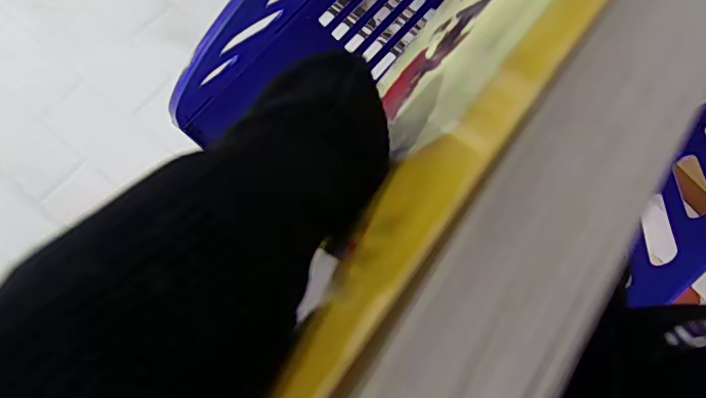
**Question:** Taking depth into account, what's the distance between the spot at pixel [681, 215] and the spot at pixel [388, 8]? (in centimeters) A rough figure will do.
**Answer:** It comes to 16 cm.

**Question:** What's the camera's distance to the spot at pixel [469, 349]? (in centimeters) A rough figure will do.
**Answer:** Somewhere near 6 cm.

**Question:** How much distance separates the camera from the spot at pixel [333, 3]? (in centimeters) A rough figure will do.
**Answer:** Somewhere near 26 cm.

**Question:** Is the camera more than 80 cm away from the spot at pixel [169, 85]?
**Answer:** no

